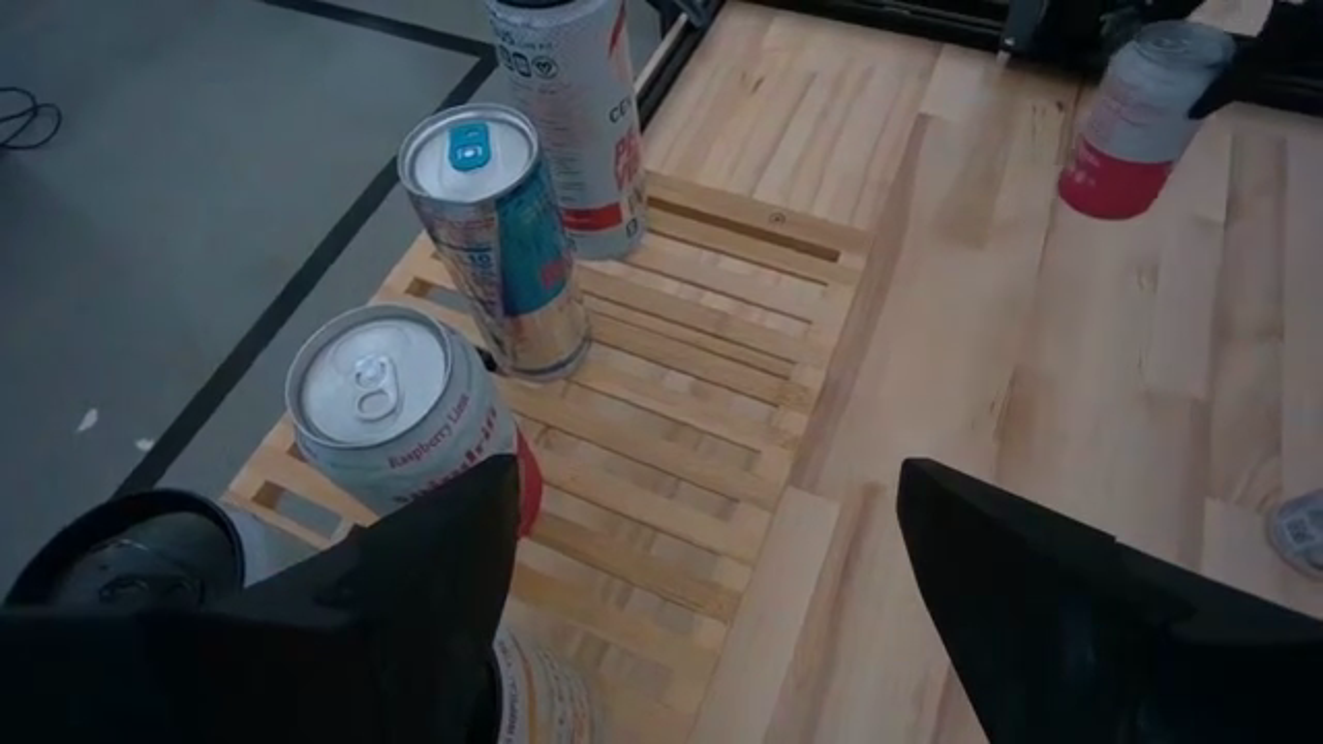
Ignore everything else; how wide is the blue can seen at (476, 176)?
The real width of the blue can seen at (476, 176) is roughly 46 mm.
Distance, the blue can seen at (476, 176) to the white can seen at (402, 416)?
The Euclidean distance from the blue can seen at (476, 176) to the white can seen at (402, 416) measures 89 mm.
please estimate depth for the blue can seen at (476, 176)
The blue can seen at (476, 176) has a depth from the camera of 235 mm.
